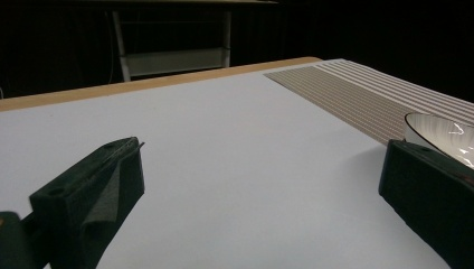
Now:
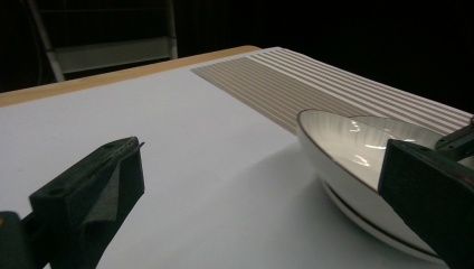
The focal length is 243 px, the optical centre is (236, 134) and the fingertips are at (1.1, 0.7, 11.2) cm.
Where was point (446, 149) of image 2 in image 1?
out of view
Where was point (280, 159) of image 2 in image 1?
[358, 165]
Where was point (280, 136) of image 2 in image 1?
[360, 141]
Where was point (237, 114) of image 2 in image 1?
[313, 116]
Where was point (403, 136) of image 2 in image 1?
out of view
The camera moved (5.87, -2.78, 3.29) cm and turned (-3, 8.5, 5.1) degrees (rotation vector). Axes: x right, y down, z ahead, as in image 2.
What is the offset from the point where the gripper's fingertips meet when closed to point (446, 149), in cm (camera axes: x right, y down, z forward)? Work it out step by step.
Same point in image 1: out of view, so can't triangulate
Depth by eye ≈ 23.5 cm
Right of the camera ≈ 20.6 cm
Down from the camera ≈ 1.5 cm
Offset = (right, down, depth) - fingertips = (20.6, 1.5, 23.5) - (1.1, 0.7, 11.2) = (19.5, 0.8, 12.3) cm
Between the fingers? no
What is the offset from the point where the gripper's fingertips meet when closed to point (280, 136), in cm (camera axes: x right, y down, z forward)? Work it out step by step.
Same point in image 1: (360, 141)
Lens distortion: small
With the camera's turn undone = (360, 141) rotated by (3, -8.5, -5.1) degrees = (317, 119)
Parallax in x = 317 - 280 = 37 px
Pixels from centre = 317 - 236 = 81 px
Depth = (focal length * move right - pixels from centre * move ahead) / parallax = (243 * 5.87 - 81 * 3.29) / 37 = (1426.41 - 266.49) / 37 = 1159.92 / 37 = 31.3 cm
Right of the camera = (x - centre x) * depth / focal length = (280 - 236) * 31.3 / 243 = 5.7 cm
Down from the camera = (y - centre y) * depth / focal length = (136 - 134) * 31.3 / 243 = 0.3 cm
Offset = (right, down, depth) - fingertips = (5.7, 0.3, 31.3) - (1.1, 0.7, 11.2) = (4.6, -0.4, 20.1) cm
Between the fingers? no
